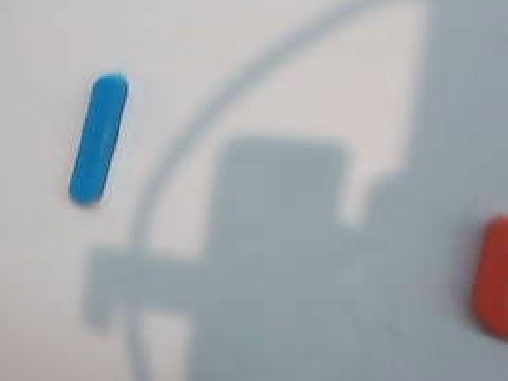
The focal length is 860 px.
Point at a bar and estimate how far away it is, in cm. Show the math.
Pixel: (101, 139)
Edge pixels: (84, 203), (113, 75)
Span in pixels = √((113 − 84)² + (203 − 75)²) = 131 px
True span ≈ 3.2 cm
Depth = focal length × true span / span in pixels = 860 × 3.2 / 131 = 21.0 cm
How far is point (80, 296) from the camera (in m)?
0.215
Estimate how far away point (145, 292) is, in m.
0.209
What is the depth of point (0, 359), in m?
0.223
